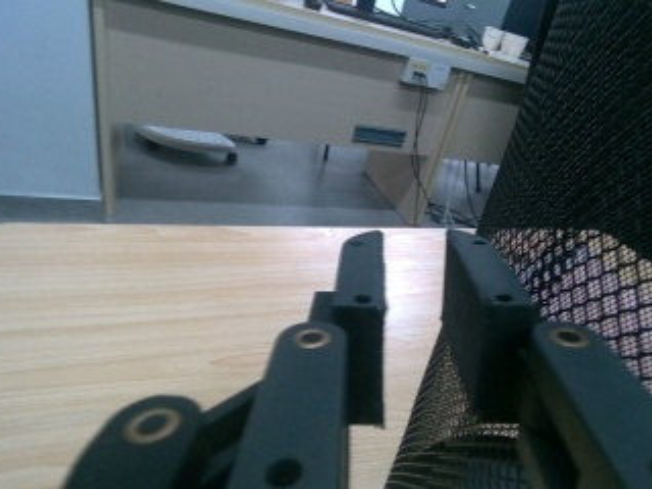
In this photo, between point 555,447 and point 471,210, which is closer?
point 555,447

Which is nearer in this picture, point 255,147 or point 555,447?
point 555,447

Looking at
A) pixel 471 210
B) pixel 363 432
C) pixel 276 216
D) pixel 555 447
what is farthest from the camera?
pixel 471 210

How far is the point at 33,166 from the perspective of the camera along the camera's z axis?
4.371 feet

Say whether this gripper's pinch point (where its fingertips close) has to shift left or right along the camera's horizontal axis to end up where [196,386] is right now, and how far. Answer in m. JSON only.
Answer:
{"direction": "left", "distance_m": 0.103}

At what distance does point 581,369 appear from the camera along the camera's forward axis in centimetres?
5.8

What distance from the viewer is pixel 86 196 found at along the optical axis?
1.426 meters

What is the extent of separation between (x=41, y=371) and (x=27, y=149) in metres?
1.258

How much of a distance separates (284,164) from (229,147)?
28.2 cm

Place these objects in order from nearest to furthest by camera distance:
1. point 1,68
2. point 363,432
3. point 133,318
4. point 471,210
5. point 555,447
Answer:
point 555,447
point 363,432
point 133,318
point 1,68
point 471,210

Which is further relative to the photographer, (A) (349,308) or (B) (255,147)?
(B) (255,147)

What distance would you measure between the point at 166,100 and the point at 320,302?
143.3 centimetres

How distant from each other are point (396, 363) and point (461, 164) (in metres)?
2.021

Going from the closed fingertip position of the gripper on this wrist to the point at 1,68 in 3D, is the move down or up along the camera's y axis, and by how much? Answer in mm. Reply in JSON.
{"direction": "up", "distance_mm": 446}

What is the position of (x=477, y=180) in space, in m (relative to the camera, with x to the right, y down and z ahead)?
(0.778, -0.329, 2.200)

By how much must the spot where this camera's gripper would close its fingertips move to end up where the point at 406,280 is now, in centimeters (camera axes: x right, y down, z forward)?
(6.2, 2.9, 33.7)

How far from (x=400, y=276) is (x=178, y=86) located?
1.150 m

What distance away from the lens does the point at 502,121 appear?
1.698 m

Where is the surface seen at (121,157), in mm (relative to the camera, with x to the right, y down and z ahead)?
(-816, -348, 1863)

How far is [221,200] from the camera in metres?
1.737

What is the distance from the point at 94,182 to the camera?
1416 mm

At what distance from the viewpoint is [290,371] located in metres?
0.064

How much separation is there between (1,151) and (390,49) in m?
1.163

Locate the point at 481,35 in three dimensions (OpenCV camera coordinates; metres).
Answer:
(0.792, -1.062, 2.172)

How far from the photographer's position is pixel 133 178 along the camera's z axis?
1.740 m

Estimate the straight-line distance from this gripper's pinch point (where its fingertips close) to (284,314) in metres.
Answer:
0.266

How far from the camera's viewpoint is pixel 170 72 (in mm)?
1327
